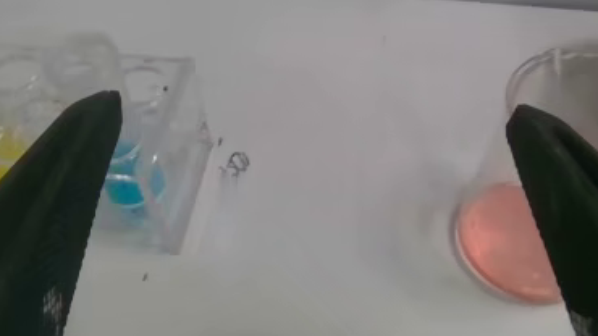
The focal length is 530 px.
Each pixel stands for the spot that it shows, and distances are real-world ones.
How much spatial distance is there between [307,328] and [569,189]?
0.203m

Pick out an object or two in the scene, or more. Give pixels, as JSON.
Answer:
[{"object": "beaker", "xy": [506, 241]}]

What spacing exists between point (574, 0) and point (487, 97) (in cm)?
12.9

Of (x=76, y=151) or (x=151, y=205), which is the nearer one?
(x=76, y=151)

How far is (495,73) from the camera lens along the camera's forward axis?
0.388 meters

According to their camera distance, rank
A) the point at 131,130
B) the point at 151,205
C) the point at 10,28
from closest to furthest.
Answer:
the point at 131,130
the point at 151,205
the point at 10,28

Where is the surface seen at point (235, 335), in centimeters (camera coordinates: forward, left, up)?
(27.5, 3.3, -8.6)

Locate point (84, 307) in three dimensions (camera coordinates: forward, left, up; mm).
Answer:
(281, 116, -75)

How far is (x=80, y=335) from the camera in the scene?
0.892 feet

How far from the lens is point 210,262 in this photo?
298 millimetres

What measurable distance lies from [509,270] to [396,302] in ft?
0.209

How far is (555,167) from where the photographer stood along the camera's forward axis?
0.334ft

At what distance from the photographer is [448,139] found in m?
0.354

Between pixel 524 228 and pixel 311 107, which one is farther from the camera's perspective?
pixel 311 107

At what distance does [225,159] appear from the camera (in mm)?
342

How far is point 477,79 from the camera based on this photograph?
0.385 m

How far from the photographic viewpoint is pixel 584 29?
1.361 feet

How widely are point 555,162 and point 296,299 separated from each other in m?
0.205
